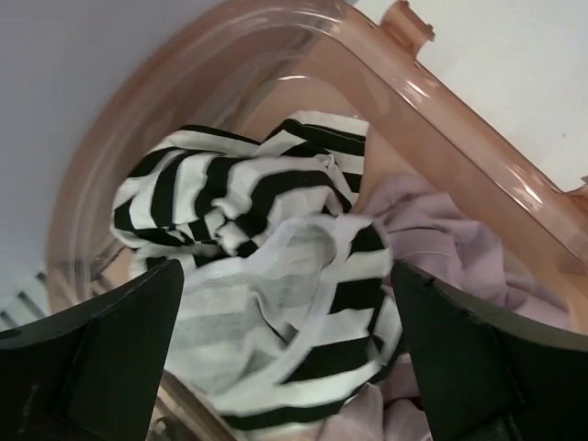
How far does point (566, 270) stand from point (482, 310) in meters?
0.236

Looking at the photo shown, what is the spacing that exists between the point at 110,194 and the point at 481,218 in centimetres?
30.7

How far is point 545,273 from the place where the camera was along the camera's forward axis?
27.6 cm

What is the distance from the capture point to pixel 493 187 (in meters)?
0.276

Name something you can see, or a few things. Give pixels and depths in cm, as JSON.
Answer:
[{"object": "brown basket", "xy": [442, 101], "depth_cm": 26.2}]

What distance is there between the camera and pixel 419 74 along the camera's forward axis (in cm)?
26.2

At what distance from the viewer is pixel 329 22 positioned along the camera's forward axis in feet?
0.905

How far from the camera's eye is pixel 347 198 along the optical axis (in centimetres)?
34.8

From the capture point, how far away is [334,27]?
0.276m

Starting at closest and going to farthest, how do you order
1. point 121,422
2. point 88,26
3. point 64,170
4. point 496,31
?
point 121,422 → point 88,26 → point 64,170 → point 496,31

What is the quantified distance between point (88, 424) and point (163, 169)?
9.03 inches

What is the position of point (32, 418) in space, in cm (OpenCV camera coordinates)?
(-4.8, 3.5, 6.4)

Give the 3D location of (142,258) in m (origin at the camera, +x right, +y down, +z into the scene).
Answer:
(-0.124, 0.028, 0.290)

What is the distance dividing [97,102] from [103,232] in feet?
0.338

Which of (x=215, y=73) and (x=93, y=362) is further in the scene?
(x=215, y=73)

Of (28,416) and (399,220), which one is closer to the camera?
(28,416)

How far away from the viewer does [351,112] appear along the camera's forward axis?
0.347 meters

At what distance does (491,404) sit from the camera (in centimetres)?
7.8
